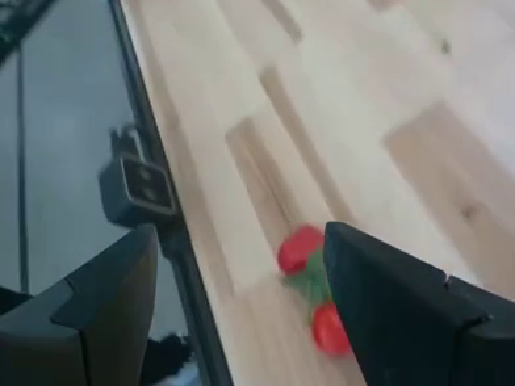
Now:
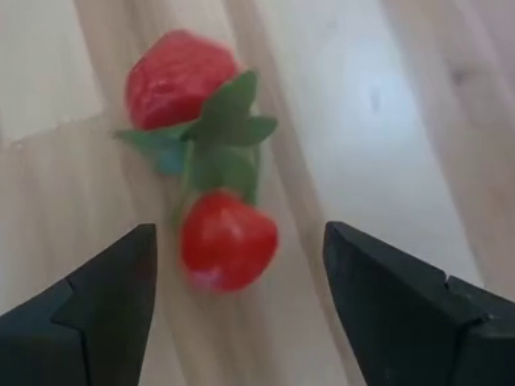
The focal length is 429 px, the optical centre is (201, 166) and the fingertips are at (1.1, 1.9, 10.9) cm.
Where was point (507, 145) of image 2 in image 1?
[512, 250]
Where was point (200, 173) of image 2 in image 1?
[315, 291]
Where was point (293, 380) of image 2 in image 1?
out of view
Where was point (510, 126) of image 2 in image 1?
[512, 240]
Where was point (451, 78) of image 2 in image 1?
[462, 215]
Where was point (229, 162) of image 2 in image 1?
[328, 282]
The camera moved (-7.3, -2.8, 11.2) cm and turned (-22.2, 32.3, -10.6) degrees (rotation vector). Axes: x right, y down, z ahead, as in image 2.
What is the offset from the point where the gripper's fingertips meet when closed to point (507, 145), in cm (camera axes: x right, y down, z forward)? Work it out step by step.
Same point in image 1: (512, 250)
Lens distortion: small
With the camera's turn undone = (512, 250) rotated by (22.2, -32.3, 10.6) degrees = (224, 103)
Shift in x = 224 - 507 = -283 px
Pixels from centre = 224 - 201 = 23 px
Depth = (focal length * move right - pixels from centre * move ahead) / shift = (429 * (-7.3) - 23 * 11.2) / (-283) = (-3131.7 - 257.6) / (-283) = -3389.3 / (-283) = 12.0 cm
Right of the camera = (x - centre x) * depth / focal length = (507 - 201) * 12.0 / 429 = 8.6 cm
Down from the camera = (y - centre y) * depth / focal length = (145 - 166) * 12.0 / 429 = -0.6 cm
Offset = (right, down, depth) - fingertips = (8.6, -0.6, 12.0) - (1.1, 1.9, 10.9) = (7.5, -2.5, 1.1) cm
Would the fingertips close on that exact spot? no
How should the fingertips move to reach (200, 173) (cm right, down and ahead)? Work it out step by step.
Same point in image 1: (315, 291)
Lens distortion: small
With the camera's turn undone = (315, 291) rotated by (22.2, -32.3, 10.6) degrees = (56, 114)
Shift in x = 56 - 200 = -144 px
Pixels from centre = 56 - 201 = -145 px
Depth = (focal length * move right - pixels from centre * move ahead) / shift = (429 * (-7.3) - (-145) * 11.2) / (-144) = (-3131.7 - (-1624)) / (-144) = -1507.7 / (-144) = 10.5 cm
Right of the camera = (x - centre x) * depth / focal length = (200 - 201) * 10.5 / 429 = 0.0 cm
Down from the camera = (y - centre y) * depth / focal length = (173 - 166) * 10.5 / 429 = 0.2 cm
Offset = (right, down, depth) - fingertips = (0.0, 0.2, 10.5) - (1.1, 1.9, 10.9) = (-1.1, -1.7, -0.4) cm
Would the fingertips close on that exact spot? maybe
